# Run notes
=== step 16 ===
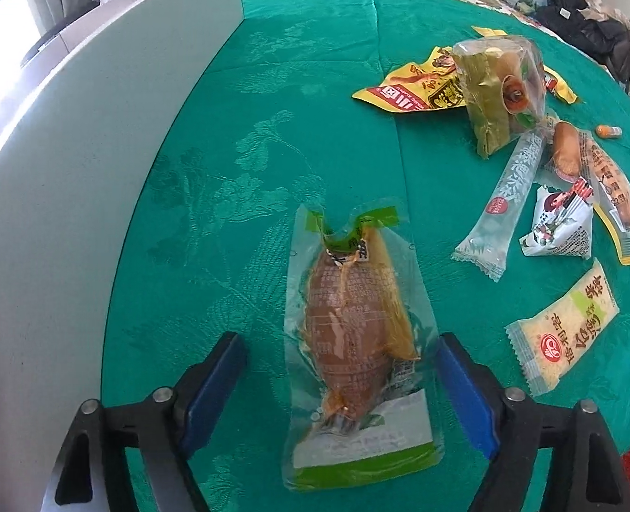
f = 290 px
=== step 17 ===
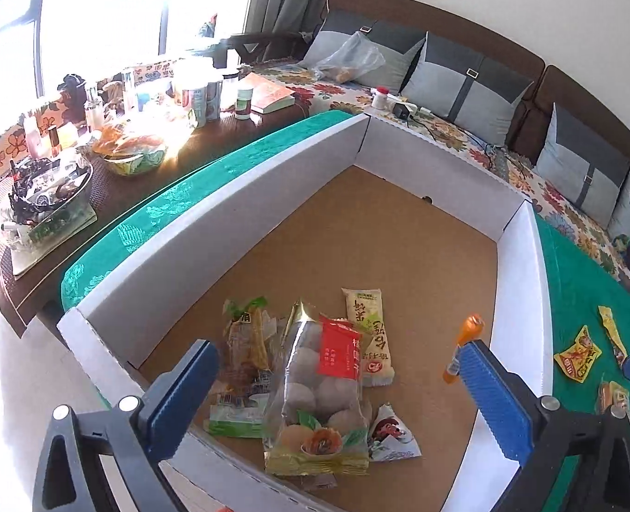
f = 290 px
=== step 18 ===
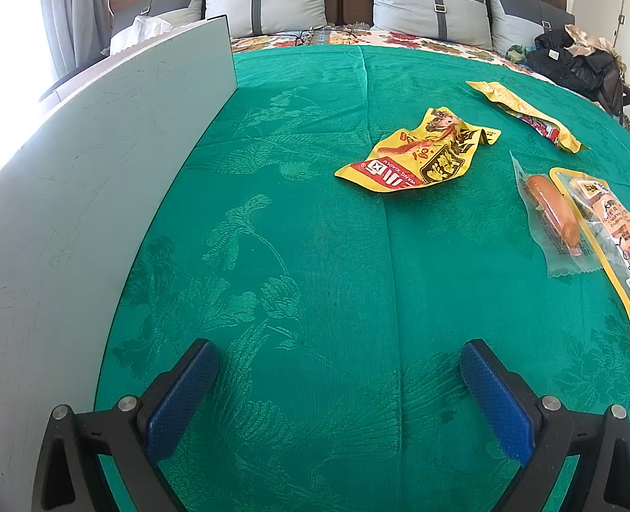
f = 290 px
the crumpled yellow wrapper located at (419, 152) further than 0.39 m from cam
No
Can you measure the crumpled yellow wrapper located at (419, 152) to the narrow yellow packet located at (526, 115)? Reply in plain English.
The real-world distance between the crumpled yellow wrapper located at (419, 152) and the narrow yellow packet located at (526, 115) is approximately 0.198 m.
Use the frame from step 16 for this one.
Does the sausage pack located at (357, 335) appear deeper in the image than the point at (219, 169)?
No
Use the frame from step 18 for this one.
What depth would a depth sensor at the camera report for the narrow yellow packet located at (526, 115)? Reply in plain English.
Judging by eye, the narrow yellow packet located at (526, 115) is 0.224 m from the camera.
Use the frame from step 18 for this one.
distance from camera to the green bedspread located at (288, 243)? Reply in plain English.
The picture puts the green bedspread located at (288, 243) at a depth of 0.149 m.
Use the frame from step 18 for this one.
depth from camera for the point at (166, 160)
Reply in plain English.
Looking through the camera, the point at (166, 160) is about 0.181 m away.
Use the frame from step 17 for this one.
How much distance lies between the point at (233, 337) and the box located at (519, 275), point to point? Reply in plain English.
The real-world distance between the point at (233, 337) and the box located at (519, 275) is approximately 0.327 m.
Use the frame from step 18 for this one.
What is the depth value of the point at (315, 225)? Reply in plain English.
Measured from the camera, the point at (315, 225) is 0.154 m away.
